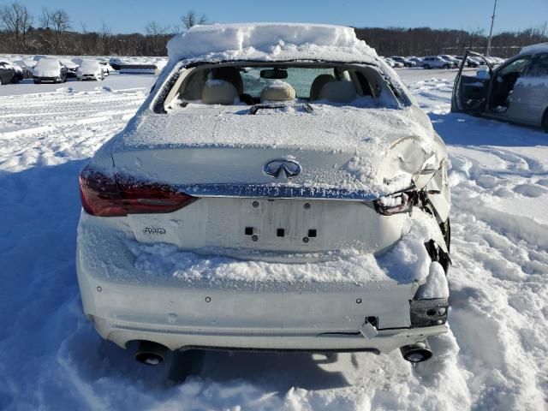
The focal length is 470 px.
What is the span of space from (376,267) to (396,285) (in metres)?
0.11

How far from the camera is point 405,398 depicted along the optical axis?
2264 mm

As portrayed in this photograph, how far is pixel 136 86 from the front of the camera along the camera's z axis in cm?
2416

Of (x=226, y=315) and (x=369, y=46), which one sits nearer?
(x=226, y=315)

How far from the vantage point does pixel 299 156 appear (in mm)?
1970

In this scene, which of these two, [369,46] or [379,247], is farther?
[369,46]

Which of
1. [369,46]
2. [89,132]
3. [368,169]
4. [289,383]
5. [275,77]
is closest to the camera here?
[368,169]

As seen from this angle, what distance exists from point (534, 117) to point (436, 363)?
8.50 meters

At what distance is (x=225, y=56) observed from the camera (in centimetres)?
308

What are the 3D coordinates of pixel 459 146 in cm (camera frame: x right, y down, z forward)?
(318, -101, 805)

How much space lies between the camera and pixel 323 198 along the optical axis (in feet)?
6.34

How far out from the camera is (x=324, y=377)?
2.43 metres

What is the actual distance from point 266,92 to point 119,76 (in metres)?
33.7

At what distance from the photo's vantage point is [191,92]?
3406mm

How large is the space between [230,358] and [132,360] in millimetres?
536

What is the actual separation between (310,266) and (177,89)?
1.62 metres

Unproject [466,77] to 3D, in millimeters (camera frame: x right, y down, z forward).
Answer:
(4422, -2944, 10797)

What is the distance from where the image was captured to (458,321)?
2.90m

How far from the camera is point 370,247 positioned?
2.07 meters

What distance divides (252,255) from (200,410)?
790 millimetres

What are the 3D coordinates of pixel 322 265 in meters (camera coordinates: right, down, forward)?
(0.21, 0.26, 2.04)

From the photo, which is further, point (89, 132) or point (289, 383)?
point (89, 132)

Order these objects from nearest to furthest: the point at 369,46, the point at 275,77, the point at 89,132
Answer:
the point at 369,46 → the point at 275,77 → the point at 89,132
